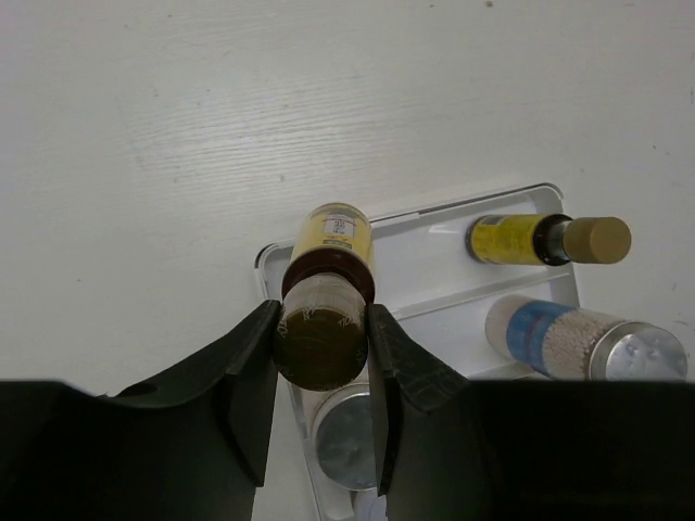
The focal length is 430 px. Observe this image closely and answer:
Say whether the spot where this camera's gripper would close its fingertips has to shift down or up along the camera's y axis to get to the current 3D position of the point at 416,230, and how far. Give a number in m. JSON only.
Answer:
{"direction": "up", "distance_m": 0.047}

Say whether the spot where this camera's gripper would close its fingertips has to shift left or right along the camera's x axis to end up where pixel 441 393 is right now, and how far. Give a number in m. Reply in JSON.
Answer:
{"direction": "right", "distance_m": 0.023}

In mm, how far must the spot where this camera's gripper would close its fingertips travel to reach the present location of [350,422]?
107

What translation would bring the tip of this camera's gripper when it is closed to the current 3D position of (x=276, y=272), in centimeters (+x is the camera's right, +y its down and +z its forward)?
(-4.9, -1.0, 21.9)

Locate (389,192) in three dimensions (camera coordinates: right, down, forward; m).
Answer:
(0.045, -0.065, 0.387)

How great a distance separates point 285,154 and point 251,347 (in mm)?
296

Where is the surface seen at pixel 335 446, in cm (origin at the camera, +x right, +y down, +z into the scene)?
(-0.2, 9.9, 23.0)

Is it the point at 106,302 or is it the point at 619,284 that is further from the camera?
the point at 619,284

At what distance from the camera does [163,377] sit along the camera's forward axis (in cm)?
8.2

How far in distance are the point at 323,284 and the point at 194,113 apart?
28.5 cm

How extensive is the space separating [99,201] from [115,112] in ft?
0.248

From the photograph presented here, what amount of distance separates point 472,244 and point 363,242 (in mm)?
217

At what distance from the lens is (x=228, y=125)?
0.366 metres

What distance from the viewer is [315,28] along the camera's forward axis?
37.1 cm

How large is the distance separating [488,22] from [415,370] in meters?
0.411

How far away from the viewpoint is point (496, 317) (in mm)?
384

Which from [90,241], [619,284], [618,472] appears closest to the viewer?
[618,472]

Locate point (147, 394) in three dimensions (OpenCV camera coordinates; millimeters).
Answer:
(-31, 21, 69)

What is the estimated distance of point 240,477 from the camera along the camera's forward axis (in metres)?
0.093

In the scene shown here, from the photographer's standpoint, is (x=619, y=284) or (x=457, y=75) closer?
(x=457, y=75)

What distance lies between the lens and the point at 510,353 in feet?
1.197

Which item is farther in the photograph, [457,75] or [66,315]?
[457,75]

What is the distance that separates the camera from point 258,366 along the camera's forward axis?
0.110m

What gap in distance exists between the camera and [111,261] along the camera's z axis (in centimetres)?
35.9

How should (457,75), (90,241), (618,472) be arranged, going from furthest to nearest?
(457,75) > (90,241) > (618,472)

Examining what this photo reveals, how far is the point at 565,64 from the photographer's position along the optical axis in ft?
1.323

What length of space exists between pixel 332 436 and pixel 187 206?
234mm
